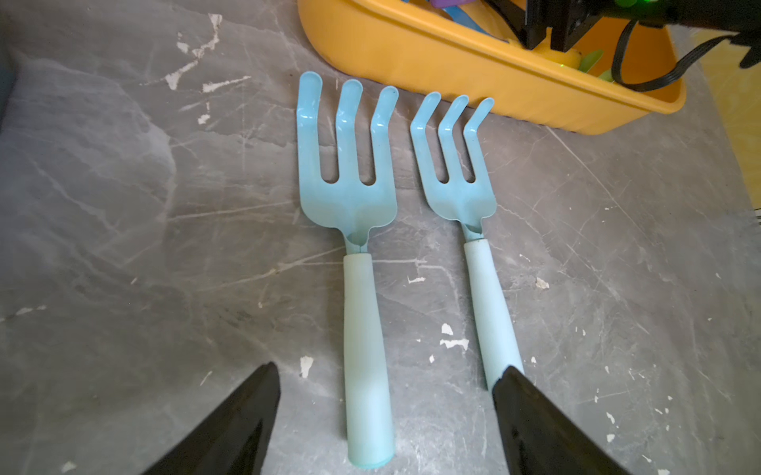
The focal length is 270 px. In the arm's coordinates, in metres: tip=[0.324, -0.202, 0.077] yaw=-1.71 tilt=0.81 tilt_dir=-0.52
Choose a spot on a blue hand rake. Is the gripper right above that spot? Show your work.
Blue hand rake: at (347, 205)
Where the gripper would land: (345, 354)
Offset right in the image: about 0.000 m
Offset up in the image: about 0.083 m
Image right, in the arm's axes = (cos(yaw), sin(yaw)) = (cos(-1.71), sin(-1.71)) = (-0.139, -0.990)
Image up, in the arm's axes = (-sin(yaw), cos(yaw)) = (0.990, -0.139)
Move = offset right * image right + offset up * image up = 0.000 * (-0.139, -0.990) + 0.083 * (0.990, -0.139) = (0.082, -0.012) m
Goal = tip + move = (0.324, -0.202) + (0.082, -0.012) = (0.406, -0.214) m
Distance to move = sqrt(0.082^2 + (-0.012)^2) = 0.083 m
Lined up (within 0.02 m)? 0.083 >= 0.02, so no
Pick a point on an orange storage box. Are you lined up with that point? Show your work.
Orange storage box: at (389, 42)
Where the gripper would land: (345, 354)
Offset right in the image: about 0.013 m
Offset up in the image: about 0.169 m
Image right, in the arm's axes = (cos(yaw), sin(yaw)) = (cos(-1.71), sin(-1.71)) = (-0.139, -0.990)
Image up, in the arm's axes = (-sin(yaw), cos(yaw)) = (0.990, -0.139)
Move = offset right * image right + offset up * image up = 0.013 * (-0.139, -0.990) + 0.169 * (0.990, -0.139) = (0.166, -0.036) m
Goal = tip + move = (0.324, -0.202) + (0.166, -0.036) = (0.490, -0.238) m
Distance to move = sqrt(0.166^2 + (-0.036)^2) = 0.170 m
Lined up (within 0.02 m)? 0.170 >= 0.02, so no
